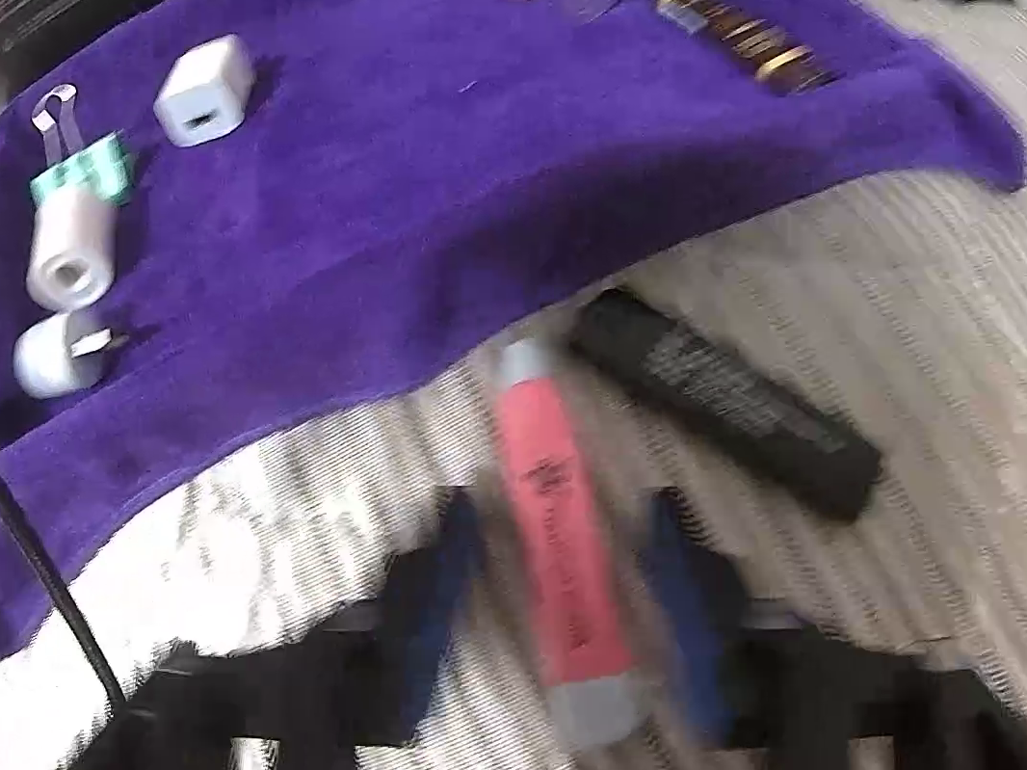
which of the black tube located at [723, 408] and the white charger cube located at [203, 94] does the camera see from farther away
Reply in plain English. Depth comparison of the black tube located at [723, 408] and the white charger cube located at [203, 94]: the farther is the white charger cube.
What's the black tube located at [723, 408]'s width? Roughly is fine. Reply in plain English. The span of the black tube located at [723, 408] from edge to edge is 2 cm.
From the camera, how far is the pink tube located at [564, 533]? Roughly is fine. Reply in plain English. The pink tube located at [564, 533] lies at roughly 12 cm from the camera.
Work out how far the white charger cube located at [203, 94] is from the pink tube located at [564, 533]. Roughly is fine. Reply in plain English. The straight-line distance between the white charger cube located at [203, 94] and the pink tube located at [564, 533] is 19 cm.
